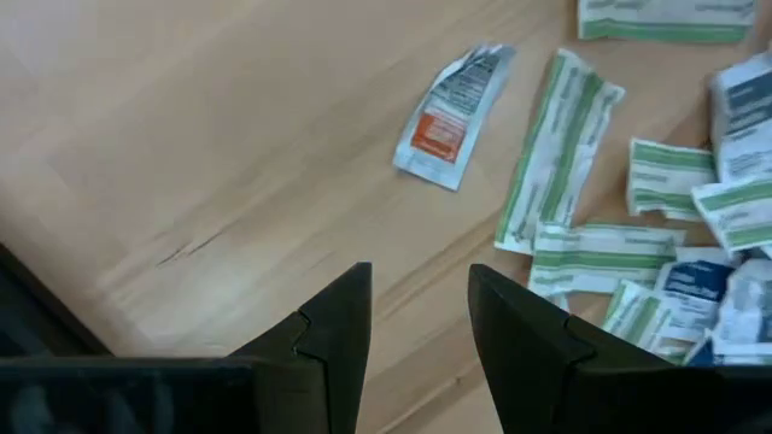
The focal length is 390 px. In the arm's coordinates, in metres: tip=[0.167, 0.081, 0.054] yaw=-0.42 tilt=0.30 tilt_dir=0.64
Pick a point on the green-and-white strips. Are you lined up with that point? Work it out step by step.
Green-and-white strips: at (555, 144)
Where the gripper would land: (391, 252)
Error right in the picture ~ 0.072 m
Error up in the picture ~ 0.047 m
Picture right, in the arm's axes = (cos(yaw), sin(yaw)) = (cos(-0.42), sin(-0.42)) = (0.913, -0.408)
Picture up, in the arm's axes = (-sin(yaw), cos(yaw)) = (0.408, 0.913)
Move = error right * picture right + error up * picture up = 0.072 * (0.913, -0.408) + 0.047 * (0.408, 0.913) = (0.085, 0.014) m
Goal = tip + move = (0.167, 0.081) + (0.085, 0.014) = (0.252, 0.095) m
Length of the move = sqrt(0.085**2 + 0.014**2) = 0.086 m
Lined up (within 0.02 m)? 0.086 >= 0.02, so no
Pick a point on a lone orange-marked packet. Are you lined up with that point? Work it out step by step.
Lone orange-marked packet: at (449, 115)
Where the gripper would land: (391, 252)
Error right in the picture ~ 0.024 m
Error up in the picture ~ 0.058 m
Picture right, in the arm's axes = (cos(yaw), sin(yaw)) = (cos(-0.42), sin(-0.42)) = (0.913, -0.408)
Picture up, in the arm's axes = (-sin(yaw), cos(yaw)) = (0.408, 0.913)
Move = error right * picture right + error up * picture up = 0.024 * (0.913, -0.408) + 0.058 * (0.408, 0.913) = (0.046, 0.043) m
Goal = tip + move = (0.167, 0.081) + (0.046, 0.043) = (0.213, 0.124) m
Length of the move = sqrt(0.046**2 + 0.043**2) = 0.063 m
Lined up (within 0.02 m)? 0.063 >= 0.02, so no
